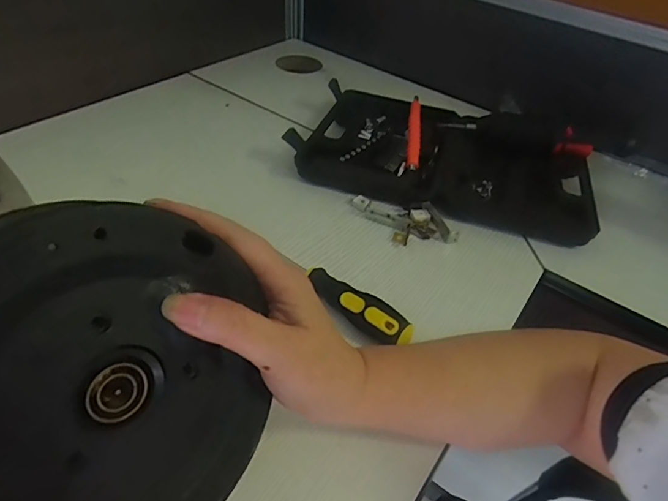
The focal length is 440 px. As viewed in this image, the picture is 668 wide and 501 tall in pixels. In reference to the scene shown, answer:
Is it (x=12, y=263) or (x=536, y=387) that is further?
(x=536, y=387)

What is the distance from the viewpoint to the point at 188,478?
0.204 metres

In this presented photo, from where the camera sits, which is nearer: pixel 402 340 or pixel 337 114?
pixel 402 340

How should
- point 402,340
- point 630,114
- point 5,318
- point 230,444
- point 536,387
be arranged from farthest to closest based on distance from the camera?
point 630,114 → point 402,340 → point 536,387 → point 230,444 → point 5,318

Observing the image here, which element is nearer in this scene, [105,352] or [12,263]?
[12,263]

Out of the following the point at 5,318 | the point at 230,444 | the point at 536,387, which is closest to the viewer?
the point at 5,318

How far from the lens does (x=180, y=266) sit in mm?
202

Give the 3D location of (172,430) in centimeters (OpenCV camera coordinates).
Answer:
(-7.2, 8.0, 20.4)

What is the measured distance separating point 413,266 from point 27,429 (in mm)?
336

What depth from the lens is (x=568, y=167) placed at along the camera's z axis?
548mm

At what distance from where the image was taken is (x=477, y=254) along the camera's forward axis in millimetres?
453

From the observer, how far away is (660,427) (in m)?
0.228

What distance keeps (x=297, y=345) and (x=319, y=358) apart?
15 mm

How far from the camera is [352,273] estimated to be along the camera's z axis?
1.381 ft

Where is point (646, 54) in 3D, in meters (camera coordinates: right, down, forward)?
(0.380, -0.238, 0.514)

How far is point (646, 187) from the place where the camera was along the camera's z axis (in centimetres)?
55.9

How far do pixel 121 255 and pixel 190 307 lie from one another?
34 millimetres

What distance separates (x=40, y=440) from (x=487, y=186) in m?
0.479

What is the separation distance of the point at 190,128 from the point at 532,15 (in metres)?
0.482

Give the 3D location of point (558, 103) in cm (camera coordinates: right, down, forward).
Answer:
(30.8, -20.2, 58.6)

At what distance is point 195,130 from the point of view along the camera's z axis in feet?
1.974

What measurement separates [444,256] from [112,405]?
337 mm

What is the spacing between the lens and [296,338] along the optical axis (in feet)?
0.701
